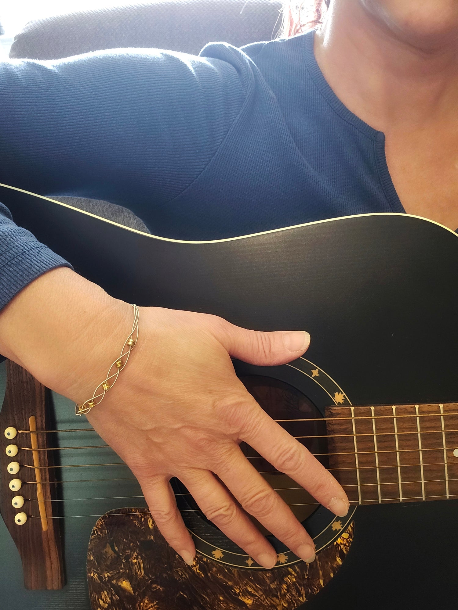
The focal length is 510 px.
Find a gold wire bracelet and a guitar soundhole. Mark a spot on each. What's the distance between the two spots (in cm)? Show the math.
Gold wire bracelet: pixel (114, 366), depth ~ 25.6 cm
Guitar soundhole: pixel (313, 430), depth ~ 30.2 cm
Offset in the image plane ~ 11.6 cm
Depth offset = 30.2 - 25.6 = 4.6 cm
Straight-line distance = sqrt(offset in the image plane**2 + depth offset**2) = sqrt(11.6**2 + 4.6**2) = 12.5 cm
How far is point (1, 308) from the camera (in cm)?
25.2
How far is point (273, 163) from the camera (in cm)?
33.0
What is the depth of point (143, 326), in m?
0.265
